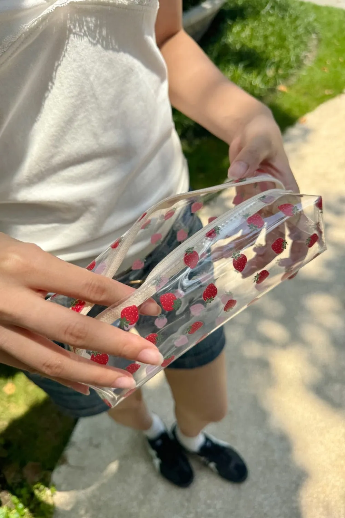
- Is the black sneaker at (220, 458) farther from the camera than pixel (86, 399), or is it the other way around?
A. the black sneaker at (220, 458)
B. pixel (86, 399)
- A
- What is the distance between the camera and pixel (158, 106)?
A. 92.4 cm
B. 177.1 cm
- A
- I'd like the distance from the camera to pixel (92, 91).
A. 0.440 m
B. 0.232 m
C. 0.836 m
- C
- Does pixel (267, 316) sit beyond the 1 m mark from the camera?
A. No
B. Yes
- B
